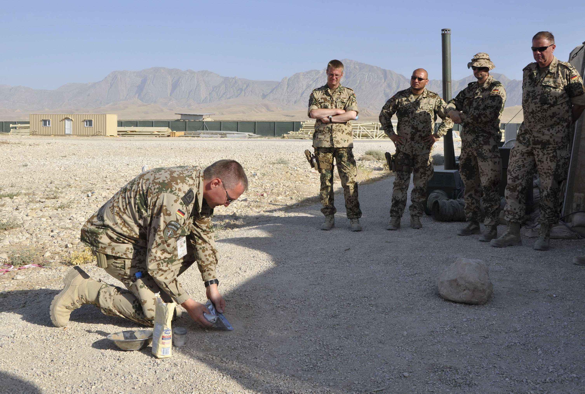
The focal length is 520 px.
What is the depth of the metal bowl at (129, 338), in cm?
351.6
